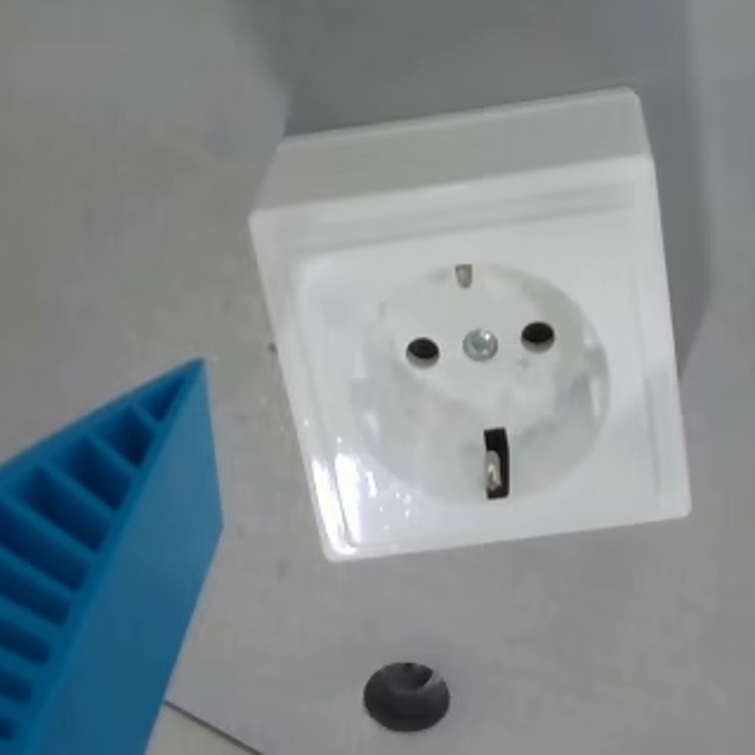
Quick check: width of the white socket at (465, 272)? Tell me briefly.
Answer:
About 6.0 cm, judging by the image.
